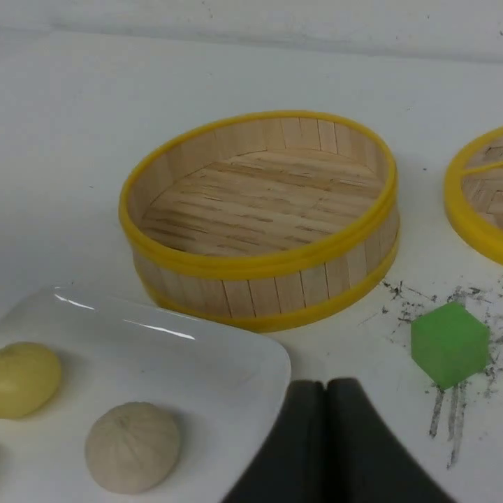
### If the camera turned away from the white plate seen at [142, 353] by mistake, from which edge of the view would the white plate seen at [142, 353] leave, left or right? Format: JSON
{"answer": "left"}

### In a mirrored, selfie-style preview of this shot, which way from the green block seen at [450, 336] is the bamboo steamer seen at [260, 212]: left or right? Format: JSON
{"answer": "right"}

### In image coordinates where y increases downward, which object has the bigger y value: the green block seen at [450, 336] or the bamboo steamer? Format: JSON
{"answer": "the green block"}

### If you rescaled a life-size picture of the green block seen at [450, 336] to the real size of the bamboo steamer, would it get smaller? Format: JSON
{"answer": "no"}

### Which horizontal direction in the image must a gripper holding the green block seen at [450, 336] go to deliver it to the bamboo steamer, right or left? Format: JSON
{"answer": "left"}

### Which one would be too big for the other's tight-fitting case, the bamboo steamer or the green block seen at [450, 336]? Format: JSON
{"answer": "the bamboo steamer"}

